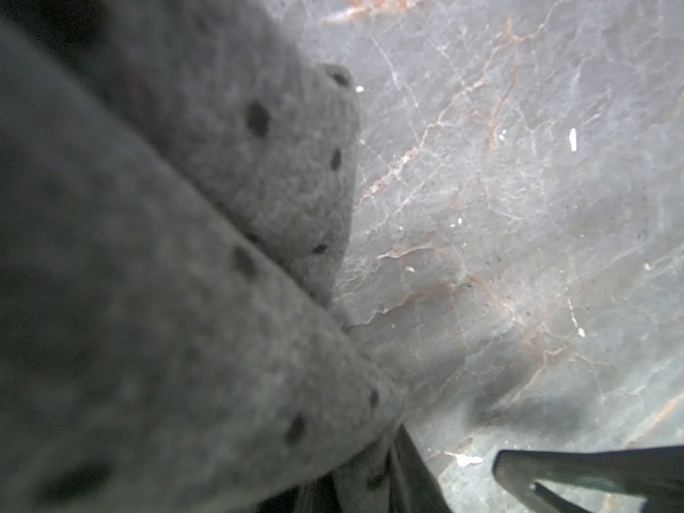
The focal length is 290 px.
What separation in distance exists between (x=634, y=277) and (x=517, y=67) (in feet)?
0.38

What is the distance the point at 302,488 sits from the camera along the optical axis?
2.47 inches

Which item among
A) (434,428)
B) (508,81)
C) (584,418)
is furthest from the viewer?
(584,418)

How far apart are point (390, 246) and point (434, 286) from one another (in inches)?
1.01

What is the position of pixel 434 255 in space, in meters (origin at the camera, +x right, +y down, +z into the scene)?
(0.037, 0.000, 0.114)

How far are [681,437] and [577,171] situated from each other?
0.19 m

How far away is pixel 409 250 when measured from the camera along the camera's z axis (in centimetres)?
11.1

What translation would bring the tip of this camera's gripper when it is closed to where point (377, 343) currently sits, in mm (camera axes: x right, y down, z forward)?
(11, -18, 21)

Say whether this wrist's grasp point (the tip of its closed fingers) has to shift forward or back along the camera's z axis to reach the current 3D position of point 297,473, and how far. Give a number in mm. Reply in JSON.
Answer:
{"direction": "back", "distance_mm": 33}

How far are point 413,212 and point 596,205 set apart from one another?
9.0 centimetres

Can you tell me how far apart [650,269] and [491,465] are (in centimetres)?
12.4

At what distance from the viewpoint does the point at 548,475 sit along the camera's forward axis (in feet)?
0.38

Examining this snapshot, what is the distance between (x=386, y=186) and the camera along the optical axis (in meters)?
0.10

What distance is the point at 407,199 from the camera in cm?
10.7

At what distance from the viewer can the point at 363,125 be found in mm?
99

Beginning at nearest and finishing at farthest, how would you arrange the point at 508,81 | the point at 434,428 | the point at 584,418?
the point at 508,81, the point at 434,428, the point at 584,418

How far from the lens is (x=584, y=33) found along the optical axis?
4.31 inches

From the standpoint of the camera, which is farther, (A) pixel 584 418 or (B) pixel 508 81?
(A) pixel 584 418

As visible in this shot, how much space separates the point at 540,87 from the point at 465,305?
0.282ft

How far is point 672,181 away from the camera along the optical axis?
13.3cm

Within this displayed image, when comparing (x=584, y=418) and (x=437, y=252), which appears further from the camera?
(x=584, y=418)

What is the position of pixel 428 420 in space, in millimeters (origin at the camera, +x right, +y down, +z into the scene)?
(40, 70, 129)

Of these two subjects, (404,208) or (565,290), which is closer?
(404,208)

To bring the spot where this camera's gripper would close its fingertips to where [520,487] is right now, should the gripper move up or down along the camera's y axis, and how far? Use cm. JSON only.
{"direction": "down", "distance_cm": 4.7}

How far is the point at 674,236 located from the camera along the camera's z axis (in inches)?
5.54

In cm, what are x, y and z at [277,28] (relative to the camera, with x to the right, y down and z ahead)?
(-1.9, -6.4, 8.7)

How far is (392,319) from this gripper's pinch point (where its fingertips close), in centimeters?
3.8
